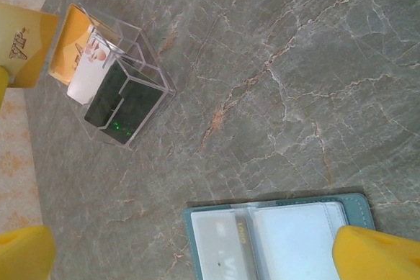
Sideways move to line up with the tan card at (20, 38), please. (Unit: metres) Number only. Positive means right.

-0.152

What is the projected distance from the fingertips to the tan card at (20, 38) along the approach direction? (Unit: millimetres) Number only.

189

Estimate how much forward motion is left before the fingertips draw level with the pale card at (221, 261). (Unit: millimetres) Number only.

94

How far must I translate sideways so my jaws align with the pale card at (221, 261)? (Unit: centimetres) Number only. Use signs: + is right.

2.4

